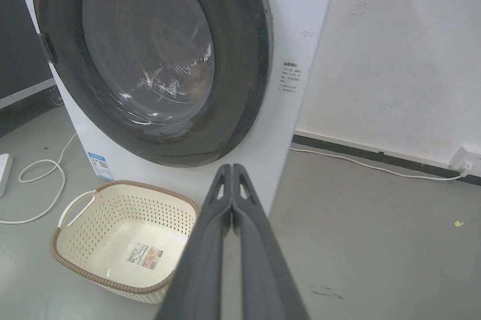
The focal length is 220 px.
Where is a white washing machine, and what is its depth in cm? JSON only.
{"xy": [181, 71], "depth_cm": 45.2}
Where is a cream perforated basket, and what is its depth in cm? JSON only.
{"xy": [119, 243], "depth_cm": 60.9}
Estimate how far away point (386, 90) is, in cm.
77.3
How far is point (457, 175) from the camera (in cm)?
83.8
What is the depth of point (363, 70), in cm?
76.2
